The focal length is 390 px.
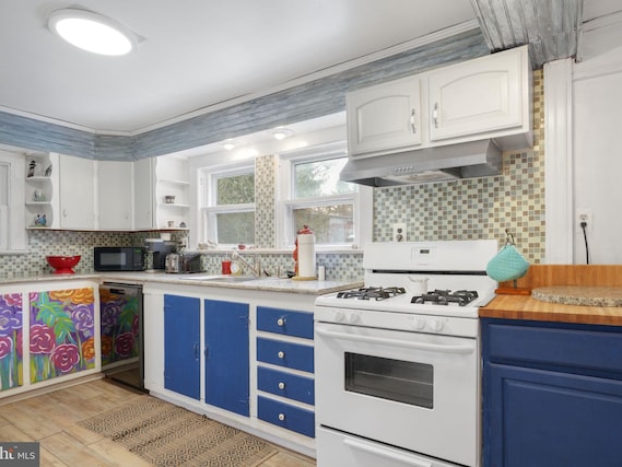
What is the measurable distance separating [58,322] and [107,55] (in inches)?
84.9

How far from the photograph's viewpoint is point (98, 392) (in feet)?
10.4

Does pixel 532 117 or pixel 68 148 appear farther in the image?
pixel 68 148

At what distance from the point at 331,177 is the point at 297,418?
1.72 meters

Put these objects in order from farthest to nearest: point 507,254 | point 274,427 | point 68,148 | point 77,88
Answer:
1. point 68,148
2. point 77,88
3. point 274,427
4. point 507,254

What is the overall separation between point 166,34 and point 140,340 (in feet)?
7.42

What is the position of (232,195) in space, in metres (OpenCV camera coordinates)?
(-0.75, -0.36, 3.67)

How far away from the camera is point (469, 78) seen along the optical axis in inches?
74.4

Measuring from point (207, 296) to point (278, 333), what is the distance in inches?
26.7

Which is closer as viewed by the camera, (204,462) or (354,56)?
(204,462)

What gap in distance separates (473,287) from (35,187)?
391cm

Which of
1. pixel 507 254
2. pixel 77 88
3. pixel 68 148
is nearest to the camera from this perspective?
pixel 507 254

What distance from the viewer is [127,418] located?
267cm

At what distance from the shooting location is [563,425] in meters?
1.41

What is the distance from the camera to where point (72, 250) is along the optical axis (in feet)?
12.9

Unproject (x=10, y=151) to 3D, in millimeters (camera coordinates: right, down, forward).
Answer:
(-2693, -734, 3478)

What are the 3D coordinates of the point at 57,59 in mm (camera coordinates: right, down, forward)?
(-1642, -1125, 2512)

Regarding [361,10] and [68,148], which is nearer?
[361,10]

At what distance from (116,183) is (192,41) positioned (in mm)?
2220

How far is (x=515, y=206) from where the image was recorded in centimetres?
205

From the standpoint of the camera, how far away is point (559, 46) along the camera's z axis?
1811 mm

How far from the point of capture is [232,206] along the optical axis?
3.57 metres

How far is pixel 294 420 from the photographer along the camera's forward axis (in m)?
2.17
